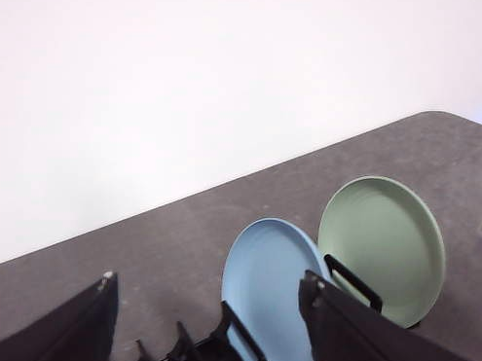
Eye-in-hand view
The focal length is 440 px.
1. Would the robot find the pale green plate located at (x=379, y=228) narrow enough for its fingers, which open to 40 centimeters?
Yes
2. Looking at the picture, would you say the pale green plate located at (x=379, y=228) is left or right of the blue plate located at (x=271, y=255)?
Right
